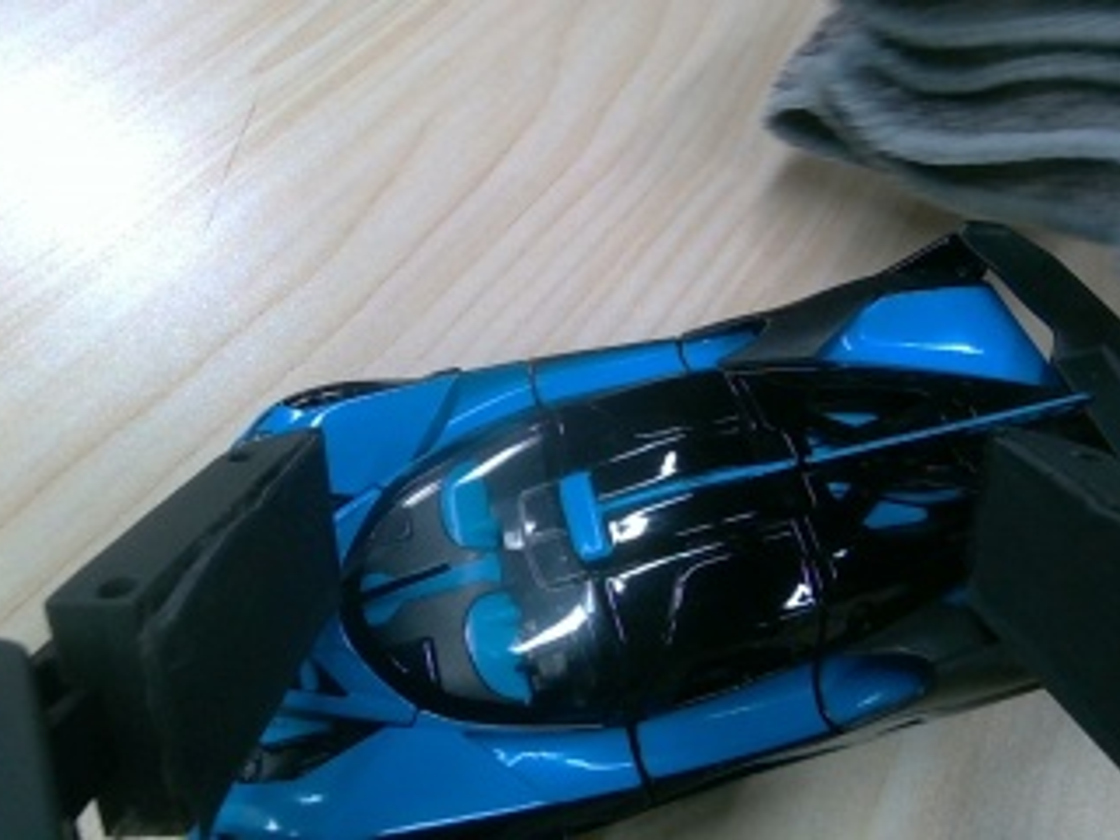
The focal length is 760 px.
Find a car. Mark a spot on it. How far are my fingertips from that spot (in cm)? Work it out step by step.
Where the fingertips would meet: at (642, 470), depth ≈ 11.4 cm
Car: at (652, 526), depth ≈ 9.4 cm
Forward = object depth - fingertip depth = 9.4 - 11.4 = -2.0 cm
Right of the fingertips ≈ 0.0 cm
Down from the fingertips ≈ 0.6 cm
Total distance = sqrt(forward^2 + right^2 + down^2) = sqrt((-2.0)^2 + 0.0^2 + 0.6^2) = 2.1 cm
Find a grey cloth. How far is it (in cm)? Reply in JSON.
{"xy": [946, 78], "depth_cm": 13.8}
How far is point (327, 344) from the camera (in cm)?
14.8
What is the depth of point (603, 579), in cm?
9.3
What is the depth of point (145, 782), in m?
0.06
